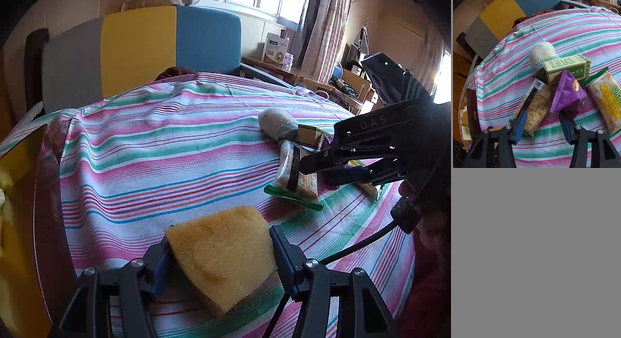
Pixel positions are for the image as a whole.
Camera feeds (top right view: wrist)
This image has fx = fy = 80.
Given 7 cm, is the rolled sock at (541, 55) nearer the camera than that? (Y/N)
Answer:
N.
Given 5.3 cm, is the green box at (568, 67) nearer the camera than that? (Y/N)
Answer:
N.
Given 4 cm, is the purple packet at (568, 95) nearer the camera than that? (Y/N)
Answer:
N.
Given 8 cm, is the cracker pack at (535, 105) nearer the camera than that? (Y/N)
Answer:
N.
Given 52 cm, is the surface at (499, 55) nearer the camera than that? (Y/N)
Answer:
Y.
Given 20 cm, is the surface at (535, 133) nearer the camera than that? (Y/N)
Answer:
Y.
